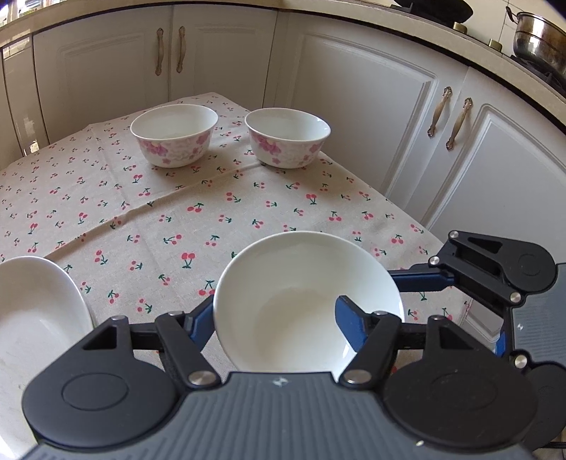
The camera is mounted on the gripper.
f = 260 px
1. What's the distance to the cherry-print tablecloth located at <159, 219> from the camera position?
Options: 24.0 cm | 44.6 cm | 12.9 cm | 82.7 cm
24.0 cm
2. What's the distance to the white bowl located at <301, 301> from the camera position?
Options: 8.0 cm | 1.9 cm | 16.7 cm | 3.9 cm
16.7 cm
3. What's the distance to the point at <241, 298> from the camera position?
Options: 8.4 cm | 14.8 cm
14.8 cm
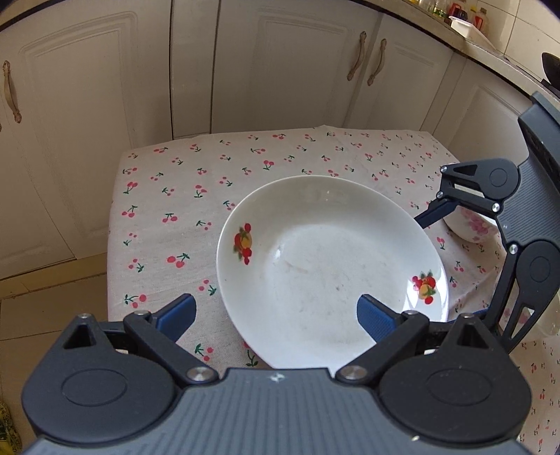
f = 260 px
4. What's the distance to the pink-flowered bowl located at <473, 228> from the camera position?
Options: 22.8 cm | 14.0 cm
22.8 cm
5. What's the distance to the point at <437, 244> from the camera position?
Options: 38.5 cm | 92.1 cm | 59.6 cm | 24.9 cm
24.9 cm
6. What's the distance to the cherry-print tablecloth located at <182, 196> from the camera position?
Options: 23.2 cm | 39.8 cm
23.2 cm
